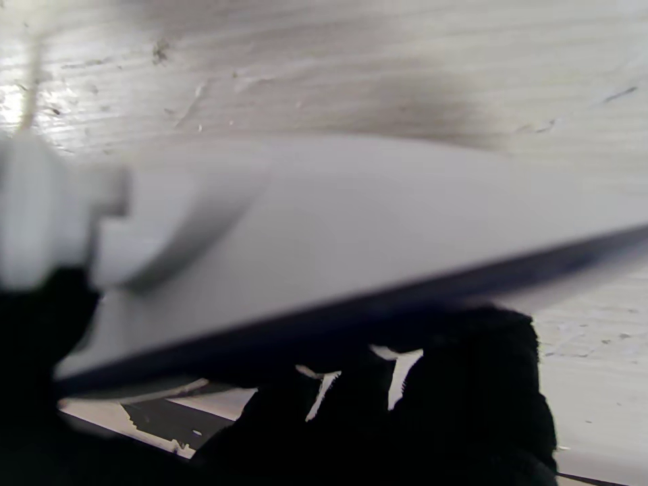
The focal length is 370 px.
| the point at <48, 97> z distance from camera | 12 cm |
| the point at <395, 137> distance to camera | 11 cm |
| nearer of the point at <114, 129> and the point at <552, 116> | the point at <552, 116> |
| viewer distance to the point at <314, 57> | 10 cm |
| the point at <31, 114> distance from viewpoint | 13 cm |
